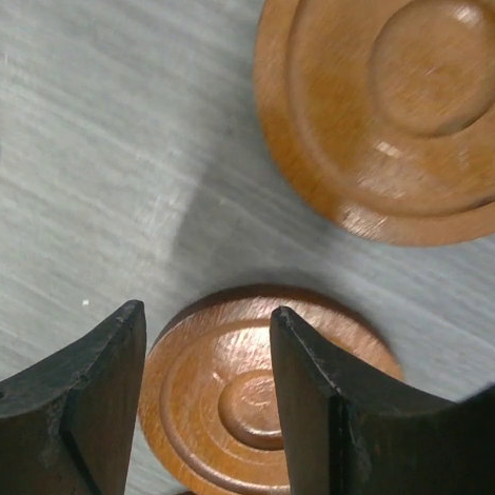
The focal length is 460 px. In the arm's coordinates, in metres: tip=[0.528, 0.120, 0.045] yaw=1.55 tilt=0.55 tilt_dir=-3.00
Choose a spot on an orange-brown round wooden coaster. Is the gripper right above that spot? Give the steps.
Orange-brown round wooden coaster: pixel (446, 105)
Spot straight below the gripper: (214, 282)
Gap right in the picture ≈ 0.073 m
Gap up in the picture ≈ 0.065 m
Picture right, in the arm's axes = (cos(yaw), sin(yaw)) = (cos(1.55), sin(1.55)) = (0.021, 1.000)
Picture up, in the arm's axes = (-sin(yaw), cos(yaw)) = (-1.000, 0.021)
Move = gap right × picture right + gap up × picture up = 0.073 × (0.021, 1.000) + 0.065 × (-1.000, 0.021) = (-0.063, 0.074) m
New position = tip + move = (0.528, 0.120) + (-0.063, 0.074) = (0.465, 0.194) m
Distance to move = √((-0.063)² + 0.074²) = 0.097 m
Lined up (within 0.02 m)? 0.097 ≥ 0.02, so no
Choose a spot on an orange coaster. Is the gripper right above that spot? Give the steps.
Orange coaster: pixel (210, 423)
Spot straight below the gripper: (214, 282)
Gap right in the picture ≈ -0.002 m
Gap up in the picture ≈ -0.063 m
Picture right, in the arm's axes = (cos(yaw), sin(yaw)) = (cos(1.55), sin(1.55)) = (0.021, 1.000)
Picture up, in the arm's axes = (-sin(yaw), cos(yaw)) = (-1.000, 0.021)
Move = gap right × picture right + gap up × picture up = -0.002 × (0.021, 1.000) + (-0.063) × (-1.000, 0.021) = (0.063, -0.003) m
New position = tip + move = (0.528, 0.120) + (0.063, -0.003) = (0.591, 0.117) m
Distance to move = √(0.063² + (-0.003)²) = 0.063 m
Lined up (within 0.02 m)? 0.063 ≥ 0.02, so no
